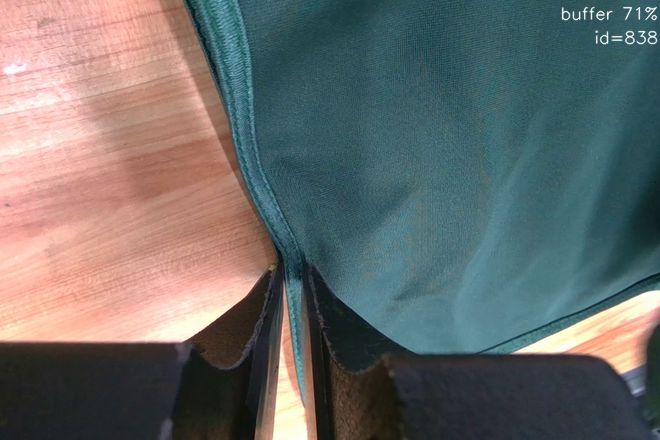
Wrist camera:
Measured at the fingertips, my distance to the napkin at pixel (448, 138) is 76 mm.
